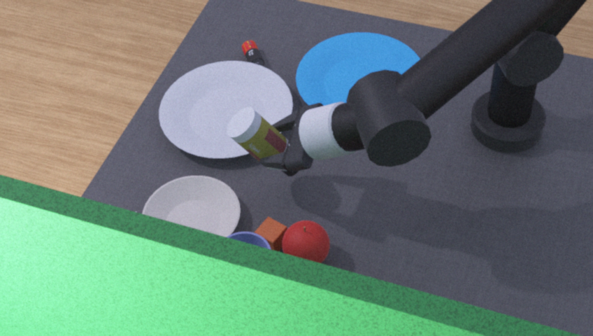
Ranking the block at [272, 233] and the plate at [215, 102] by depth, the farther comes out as the plate.
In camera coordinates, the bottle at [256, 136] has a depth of 1.30 m.
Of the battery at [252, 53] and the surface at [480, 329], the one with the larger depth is the battery at [252, 53].
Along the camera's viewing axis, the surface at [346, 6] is 2.76 m out.
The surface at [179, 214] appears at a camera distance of 1.37 m.
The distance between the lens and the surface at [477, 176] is 1.39 m.
